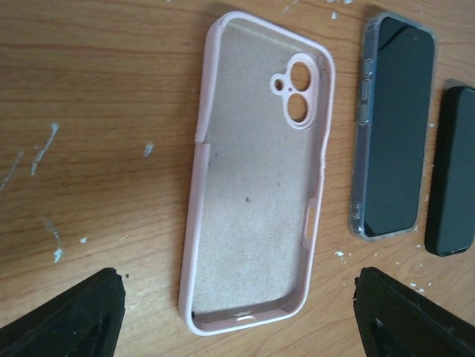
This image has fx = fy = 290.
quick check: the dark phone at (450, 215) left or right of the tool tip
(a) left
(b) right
b

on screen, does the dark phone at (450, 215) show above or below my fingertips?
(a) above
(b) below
a

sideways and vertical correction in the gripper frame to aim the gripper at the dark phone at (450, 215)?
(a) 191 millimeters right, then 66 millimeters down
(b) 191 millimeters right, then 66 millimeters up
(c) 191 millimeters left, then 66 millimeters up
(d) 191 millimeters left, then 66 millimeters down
a

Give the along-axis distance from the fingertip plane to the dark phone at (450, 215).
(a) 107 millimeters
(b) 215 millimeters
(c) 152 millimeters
c

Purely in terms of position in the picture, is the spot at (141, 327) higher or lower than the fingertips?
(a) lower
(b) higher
a

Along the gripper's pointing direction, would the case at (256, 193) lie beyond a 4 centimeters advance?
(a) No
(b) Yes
b

